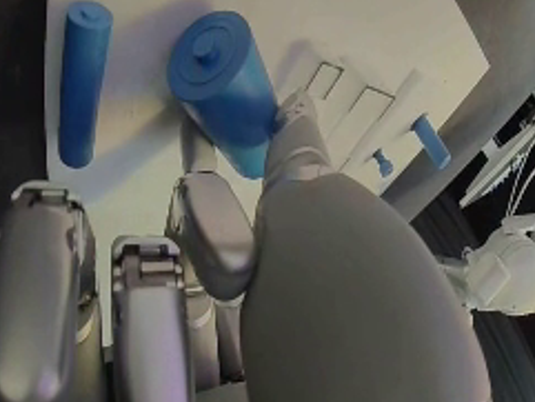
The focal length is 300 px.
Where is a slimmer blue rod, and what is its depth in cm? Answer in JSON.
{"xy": [83, 78], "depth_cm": 8.1}
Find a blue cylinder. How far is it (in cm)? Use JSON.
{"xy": [229, 87], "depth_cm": 9.3}
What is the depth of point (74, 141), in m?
0.094
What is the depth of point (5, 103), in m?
0.083
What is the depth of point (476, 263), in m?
0.353
